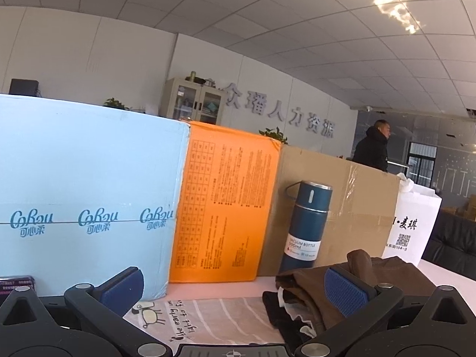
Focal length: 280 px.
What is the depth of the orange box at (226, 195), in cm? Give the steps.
Actual size ~ 28.1 cm
Edge pixels: (215, 281), (236, 130)
Apparent size = sqrt((236 - 215)**2 + (281 - 130)**2) = 152 px
Distance from the camera = focal length * actual size / apparent size = 280 * 28.1 / 152 = 51.8 cm
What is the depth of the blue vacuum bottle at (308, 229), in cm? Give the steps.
Actual size ~ 6.3 cm
Edge pixels: (289, 225), (322, 233)
Apparent size = sqrt((322 - 289)**2 + (233 - 225)**2) = 34 px
Distance from the camera = focal length * actual size / apparent size = 280 * 6.3 / 34 = 51.9 cm
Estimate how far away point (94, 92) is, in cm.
326.3
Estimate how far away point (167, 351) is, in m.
0.06
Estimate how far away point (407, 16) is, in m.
1.83
